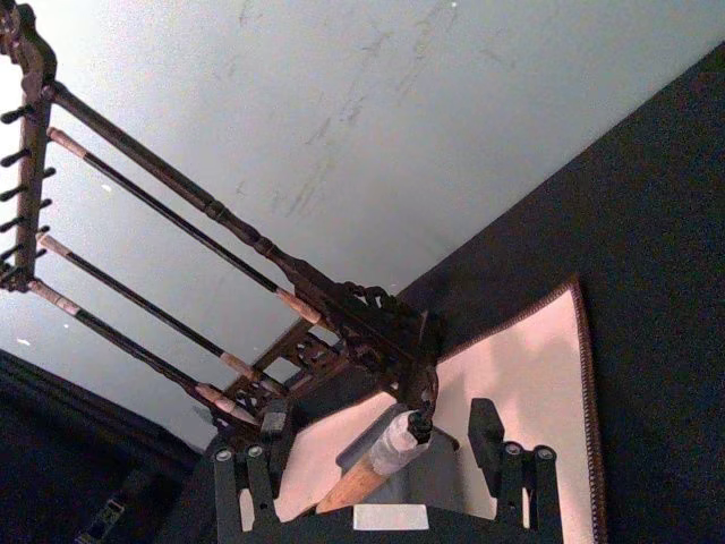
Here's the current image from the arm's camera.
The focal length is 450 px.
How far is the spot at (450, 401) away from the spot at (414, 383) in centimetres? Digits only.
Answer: 3.2
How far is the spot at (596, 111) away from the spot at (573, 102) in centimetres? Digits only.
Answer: 1.9
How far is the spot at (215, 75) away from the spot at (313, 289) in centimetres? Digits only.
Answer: 24.1
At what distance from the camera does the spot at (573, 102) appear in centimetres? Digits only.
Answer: 34.6
